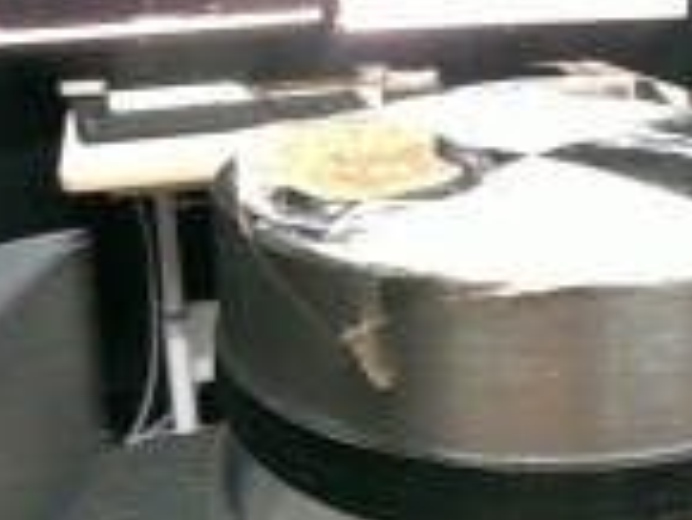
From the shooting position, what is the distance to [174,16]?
6.174 ft

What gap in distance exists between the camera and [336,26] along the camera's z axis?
197.1cm

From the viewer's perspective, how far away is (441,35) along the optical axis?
204.2 cm

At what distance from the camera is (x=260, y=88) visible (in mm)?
1925

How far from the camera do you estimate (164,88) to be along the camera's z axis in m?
1.92

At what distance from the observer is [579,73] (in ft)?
6.70

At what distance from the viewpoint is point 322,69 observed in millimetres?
2050
